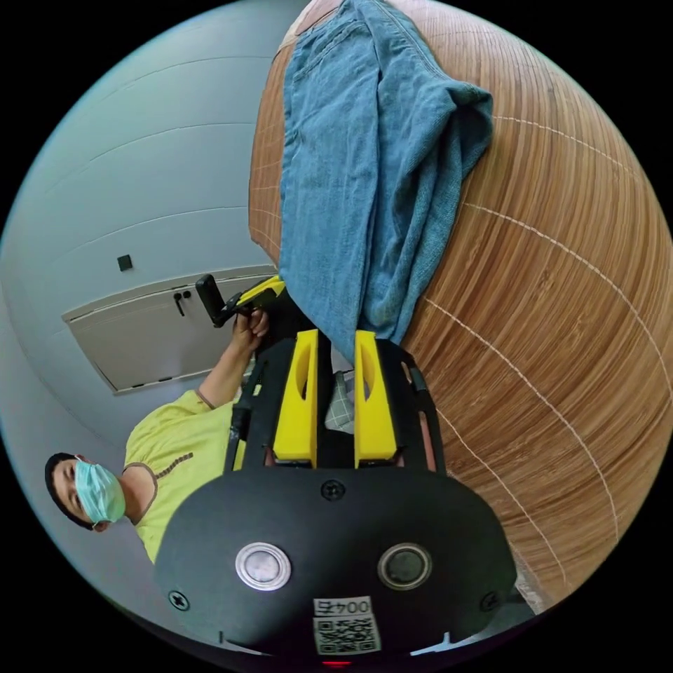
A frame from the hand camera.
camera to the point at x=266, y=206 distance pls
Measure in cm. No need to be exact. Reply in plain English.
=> The point at x=266, y=206 has a depth from the camera of 48 cm.
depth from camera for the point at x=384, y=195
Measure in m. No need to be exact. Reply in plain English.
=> The z-distance from the camera to the point at x=384, y=195 is 0.14 m.
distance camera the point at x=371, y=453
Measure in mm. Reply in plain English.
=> Along the camera's viewing axis, the point at x=371, y=453 is 61 mm out.
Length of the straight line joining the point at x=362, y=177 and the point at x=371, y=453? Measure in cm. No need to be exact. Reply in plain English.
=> The Euclidean distance from the point at x=362, y=177 to the point at x=371, y=453 measures 22 cm.
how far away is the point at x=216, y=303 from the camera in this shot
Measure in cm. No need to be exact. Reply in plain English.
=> The range from the camera to the point at x=216, y=303 is 38 cm.
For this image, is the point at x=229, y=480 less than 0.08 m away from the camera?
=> yes
